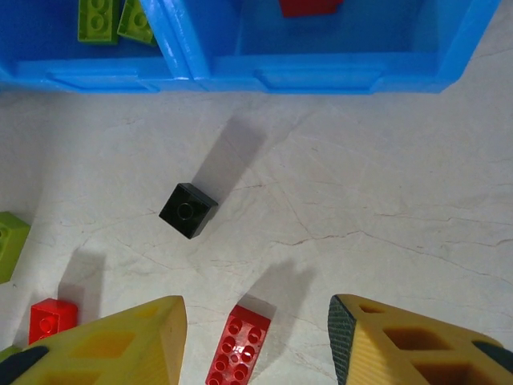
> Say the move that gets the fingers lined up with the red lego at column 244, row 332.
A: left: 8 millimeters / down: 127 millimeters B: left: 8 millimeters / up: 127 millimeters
A
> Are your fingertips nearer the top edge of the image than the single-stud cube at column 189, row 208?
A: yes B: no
B
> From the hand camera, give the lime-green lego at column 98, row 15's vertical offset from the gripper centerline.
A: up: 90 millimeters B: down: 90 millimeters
A
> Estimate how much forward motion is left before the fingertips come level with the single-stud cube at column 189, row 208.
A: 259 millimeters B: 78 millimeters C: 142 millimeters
C
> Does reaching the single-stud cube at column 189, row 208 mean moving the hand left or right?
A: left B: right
A
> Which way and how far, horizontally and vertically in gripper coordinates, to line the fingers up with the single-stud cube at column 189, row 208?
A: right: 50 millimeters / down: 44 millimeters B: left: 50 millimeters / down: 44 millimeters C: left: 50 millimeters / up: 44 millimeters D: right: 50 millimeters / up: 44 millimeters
B
